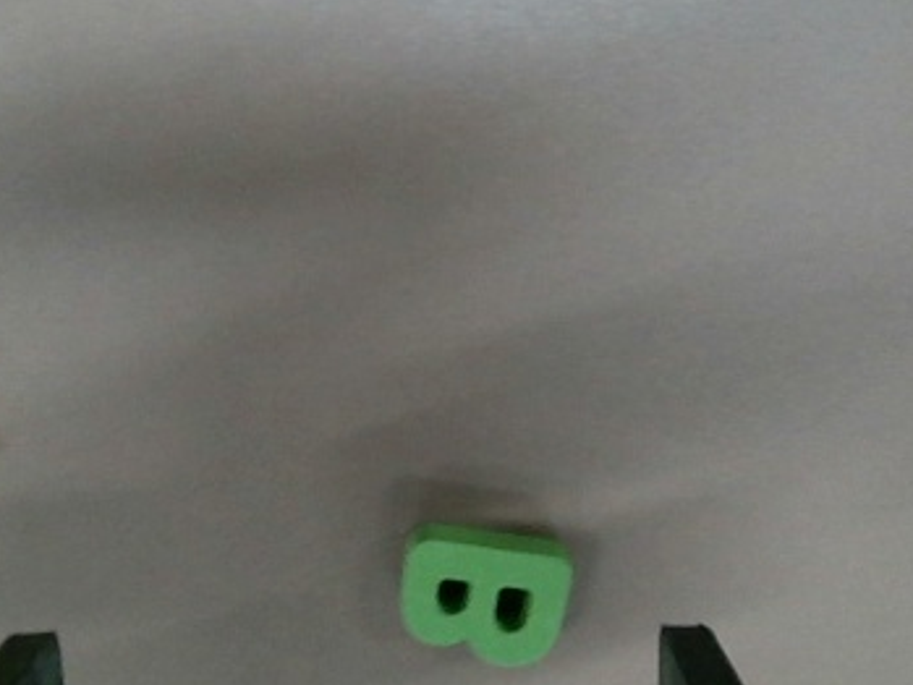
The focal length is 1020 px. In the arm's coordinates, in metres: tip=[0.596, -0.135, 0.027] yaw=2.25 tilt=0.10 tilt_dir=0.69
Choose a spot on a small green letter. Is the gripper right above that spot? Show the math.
Small green letter: pixel (480, 586)
Going straight down, the gripper lands at: (371, 545)
Gap right in the picture: about 0.020 m
Gap up in the picture: about -0.005 m
Picture right, in the arm's axes = (cos(yaw), sin(yaw)) = (cos(2.25), sin(2.25)) = (-0.628, 0.778)
Picture up, in the arm's axes = (-sin(yaw), cos(yaw)) = (-0.778, -0.628)
Move = gap right * picture right + gap up * picture up = 0.020 * (-0.628, 0.778) + (-0.005) * (-0.778, -0.628) = (-0.009, 0.019) m
Target = tip + move = (0.596, -0.135) + (-0.009, 0.019) = (0.587, -0.116) m
Length of the move = sqrt((-0.009)^2 + 0.019^2) = 0.021 m
Lined up (within 0.02 m)? 0.021 >= 0.02, so no
